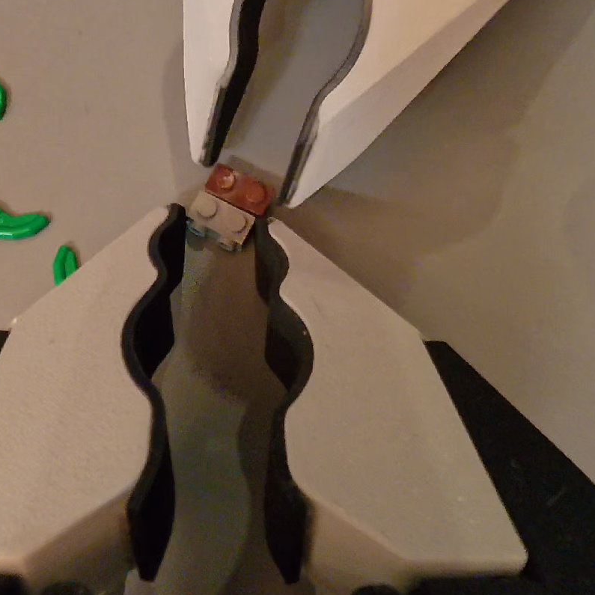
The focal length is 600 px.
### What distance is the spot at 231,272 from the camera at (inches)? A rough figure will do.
6 in

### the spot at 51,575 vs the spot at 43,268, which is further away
the spot at 43,268

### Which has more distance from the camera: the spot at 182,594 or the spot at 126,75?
the spot at 126,75

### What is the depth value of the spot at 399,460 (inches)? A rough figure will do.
3 in

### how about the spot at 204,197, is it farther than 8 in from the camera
no

